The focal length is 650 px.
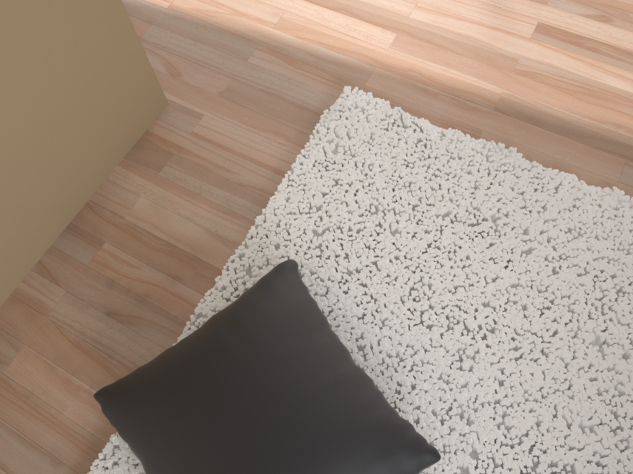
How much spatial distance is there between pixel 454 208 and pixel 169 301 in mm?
839

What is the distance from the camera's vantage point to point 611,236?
1785 millimetres

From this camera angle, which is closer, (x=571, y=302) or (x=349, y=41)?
(x=571, y=302)

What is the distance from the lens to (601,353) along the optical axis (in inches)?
66.1

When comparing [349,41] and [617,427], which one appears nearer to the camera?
[617,427]

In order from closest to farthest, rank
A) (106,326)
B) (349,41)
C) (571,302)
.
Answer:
(571,302) < (106,326) < (349,41)

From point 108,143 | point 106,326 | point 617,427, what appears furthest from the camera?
point 108,143

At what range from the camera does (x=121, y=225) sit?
1964mm

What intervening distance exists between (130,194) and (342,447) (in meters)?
1.02

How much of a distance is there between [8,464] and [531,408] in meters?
1.28

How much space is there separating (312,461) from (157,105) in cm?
122

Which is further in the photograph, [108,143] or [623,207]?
[108,143]

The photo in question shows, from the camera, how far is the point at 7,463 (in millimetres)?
1703

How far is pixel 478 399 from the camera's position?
1.64 meters

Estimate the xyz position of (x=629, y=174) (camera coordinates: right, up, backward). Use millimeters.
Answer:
(918, 182, -1894)

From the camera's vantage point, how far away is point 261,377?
151 cm

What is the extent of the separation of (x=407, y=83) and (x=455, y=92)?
16 centimetres

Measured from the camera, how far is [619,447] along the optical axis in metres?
1.56

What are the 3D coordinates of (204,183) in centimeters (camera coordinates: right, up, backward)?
(-34, 17, -200)

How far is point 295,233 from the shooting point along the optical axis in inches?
73.4

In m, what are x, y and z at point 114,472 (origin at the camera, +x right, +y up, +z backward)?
(-0.48, -0.55, -1.64)

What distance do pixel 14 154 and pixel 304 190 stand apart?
79cm

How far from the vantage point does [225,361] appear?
1541 millimetres
